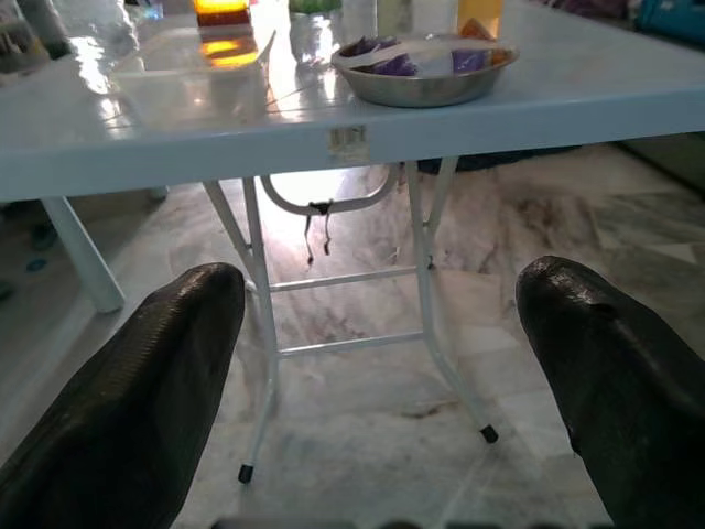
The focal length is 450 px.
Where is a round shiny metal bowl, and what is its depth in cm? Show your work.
Location: (390, 90)
Edge pixels: (353, 89), (500, 74)
Apparent span = sqrt((500 - 353)**2 + (89 - 74)**2) = 148 px
True span ~ 13.0 cm
Distance from the camera = focal length * true span / apparent span = 450 * 13.0 / 148 = 39.5 cm
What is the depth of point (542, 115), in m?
0.40
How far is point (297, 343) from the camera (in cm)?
119.5
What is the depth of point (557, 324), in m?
0.08
